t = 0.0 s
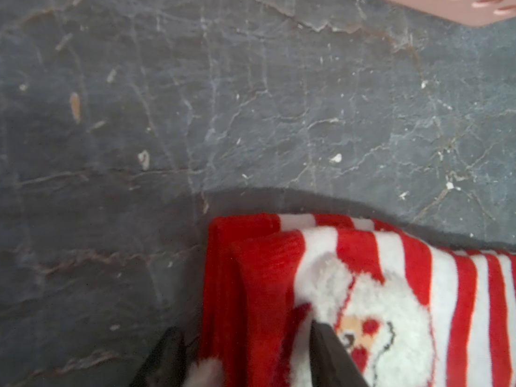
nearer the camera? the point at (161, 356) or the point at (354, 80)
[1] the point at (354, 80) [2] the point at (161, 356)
2
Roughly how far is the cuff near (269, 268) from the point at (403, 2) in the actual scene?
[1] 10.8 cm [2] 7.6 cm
1
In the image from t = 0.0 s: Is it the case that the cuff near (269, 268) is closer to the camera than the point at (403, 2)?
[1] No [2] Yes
2
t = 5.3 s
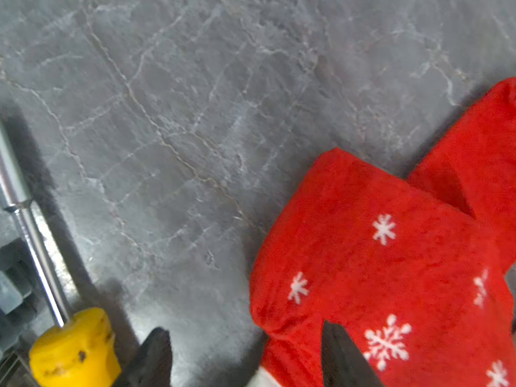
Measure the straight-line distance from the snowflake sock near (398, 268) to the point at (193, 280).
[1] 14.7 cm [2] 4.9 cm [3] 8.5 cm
3
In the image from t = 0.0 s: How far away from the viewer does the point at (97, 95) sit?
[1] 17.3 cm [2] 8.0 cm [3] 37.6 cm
2
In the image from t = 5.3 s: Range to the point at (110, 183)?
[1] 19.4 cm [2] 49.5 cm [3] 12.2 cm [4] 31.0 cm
3
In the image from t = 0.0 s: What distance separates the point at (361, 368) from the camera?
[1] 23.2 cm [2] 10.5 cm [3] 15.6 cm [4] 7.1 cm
2
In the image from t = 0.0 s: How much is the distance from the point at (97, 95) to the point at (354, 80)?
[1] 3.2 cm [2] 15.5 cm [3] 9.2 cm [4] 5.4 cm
3
